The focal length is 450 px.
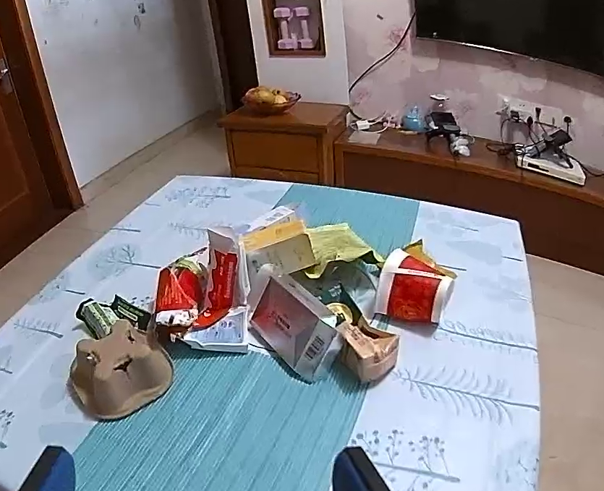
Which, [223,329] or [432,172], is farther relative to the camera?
[432,172]

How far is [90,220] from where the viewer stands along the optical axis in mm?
2207

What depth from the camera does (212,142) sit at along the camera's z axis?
3113mm

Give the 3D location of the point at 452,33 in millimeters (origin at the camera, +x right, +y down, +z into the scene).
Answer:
(716, -972, 1769)

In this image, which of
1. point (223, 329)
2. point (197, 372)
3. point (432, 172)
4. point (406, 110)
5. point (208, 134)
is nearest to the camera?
point (197, 372)

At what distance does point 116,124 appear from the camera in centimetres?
264.7

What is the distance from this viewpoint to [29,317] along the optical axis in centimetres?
50.4

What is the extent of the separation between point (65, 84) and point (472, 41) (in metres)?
2.130

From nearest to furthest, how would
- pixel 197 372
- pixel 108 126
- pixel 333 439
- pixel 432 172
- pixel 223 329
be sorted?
1. pixel 333 439
2. pixel 197 372
3. pixel 223 329
4. pixel 432 172
5. pixel 108 126

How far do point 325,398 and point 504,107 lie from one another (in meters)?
1.965

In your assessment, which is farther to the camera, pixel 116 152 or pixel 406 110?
pixel 116 152

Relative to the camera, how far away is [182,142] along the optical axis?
317.8cm

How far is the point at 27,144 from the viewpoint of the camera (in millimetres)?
2104

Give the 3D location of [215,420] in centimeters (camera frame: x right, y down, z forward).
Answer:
(-7.6, 15.8, 37.2)

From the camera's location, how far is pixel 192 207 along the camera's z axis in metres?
0.744

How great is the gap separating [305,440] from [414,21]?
1.968 metres

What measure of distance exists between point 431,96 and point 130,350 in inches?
77.74

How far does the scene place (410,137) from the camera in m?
1.977

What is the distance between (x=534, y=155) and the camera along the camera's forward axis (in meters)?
1.730

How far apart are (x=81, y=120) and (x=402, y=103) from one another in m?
1.797

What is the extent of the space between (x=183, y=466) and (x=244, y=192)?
52.9cm

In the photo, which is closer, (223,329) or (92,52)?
(223,329)

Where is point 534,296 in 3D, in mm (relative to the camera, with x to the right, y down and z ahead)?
(917, 149, 1558)
